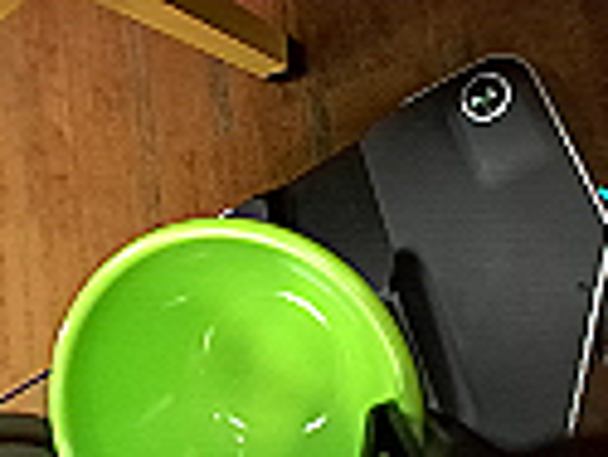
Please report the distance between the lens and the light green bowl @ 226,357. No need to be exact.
Around 17 cm.
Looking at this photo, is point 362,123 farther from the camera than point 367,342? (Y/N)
Y
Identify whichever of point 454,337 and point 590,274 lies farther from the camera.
That would be point 454,337.
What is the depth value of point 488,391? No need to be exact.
I'd estimate 45 cm.
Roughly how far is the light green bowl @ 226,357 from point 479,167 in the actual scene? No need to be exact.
Roughly 41 cm in a straight line.
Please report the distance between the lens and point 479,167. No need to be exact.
48 cm from the camera.
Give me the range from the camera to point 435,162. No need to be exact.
Somewhere near 52 cm.
